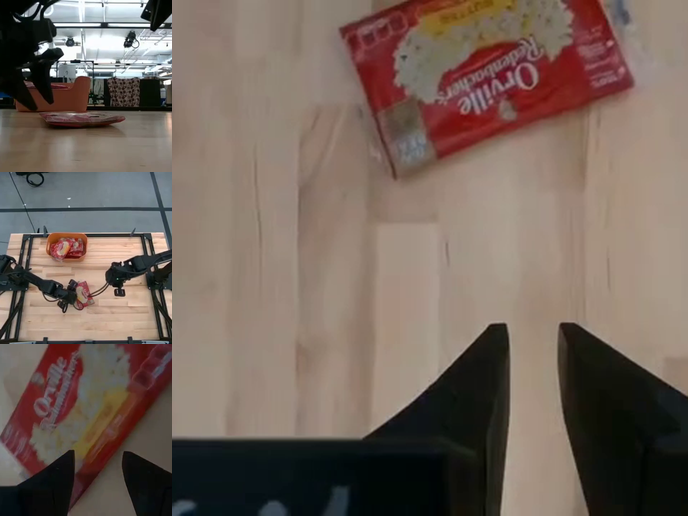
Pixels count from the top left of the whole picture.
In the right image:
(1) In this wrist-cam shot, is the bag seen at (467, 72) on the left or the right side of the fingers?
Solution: Left
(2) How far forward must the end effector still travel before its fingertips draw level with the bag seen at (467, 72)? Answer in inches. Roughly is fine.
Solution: 9 inches
